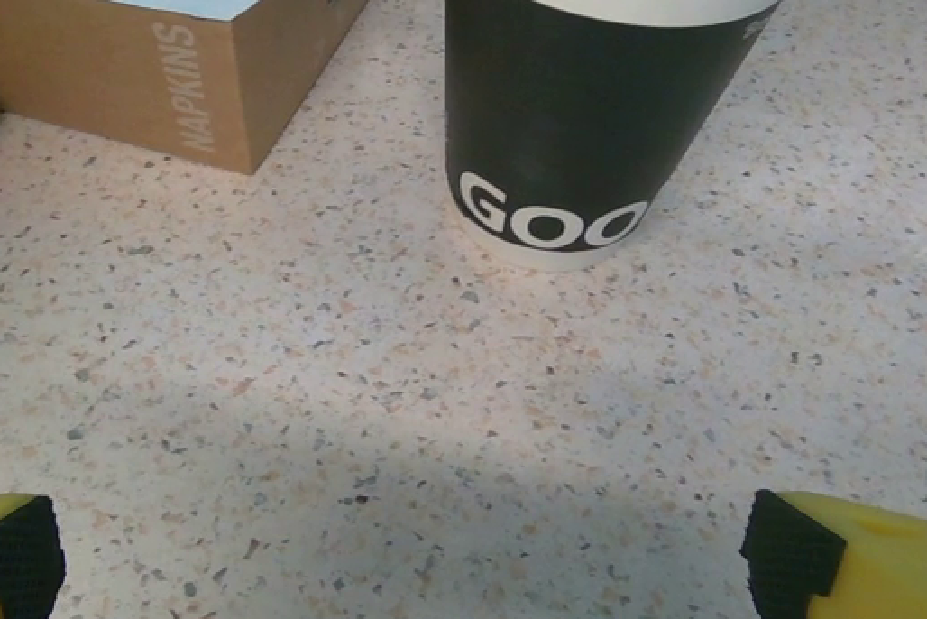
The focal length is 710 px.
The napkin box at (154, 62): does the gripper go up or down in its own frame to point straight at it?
It's up.

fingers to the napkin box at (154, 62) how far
My estimate: 170 mm.

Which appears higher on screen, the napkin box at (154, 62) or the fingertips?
In the frame, the napkin box at (154, 62) appears higher than the fingertips.

